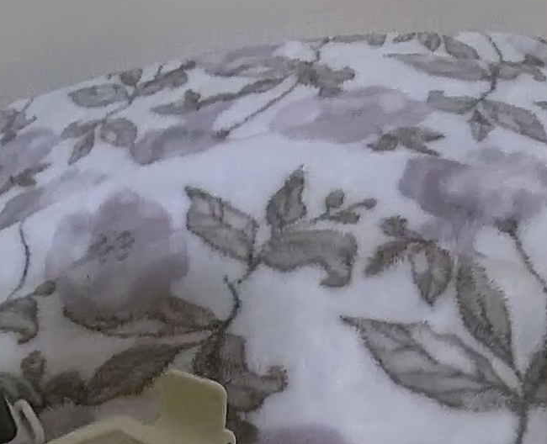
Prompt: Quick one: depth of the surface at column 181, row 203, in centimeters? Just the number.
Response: 22.2

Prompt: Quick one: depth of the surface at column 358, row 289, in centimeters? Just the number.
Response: 17.7

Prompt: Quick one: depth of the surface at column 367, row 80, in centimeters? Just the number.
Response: 27.8

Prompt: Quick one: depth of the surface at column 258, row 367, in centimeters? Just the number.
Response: 16.1

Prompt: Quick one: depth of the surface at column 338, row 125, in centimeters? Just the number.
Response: 24.8

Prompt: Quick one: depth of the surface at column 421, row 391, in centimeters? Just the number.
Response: 14.6

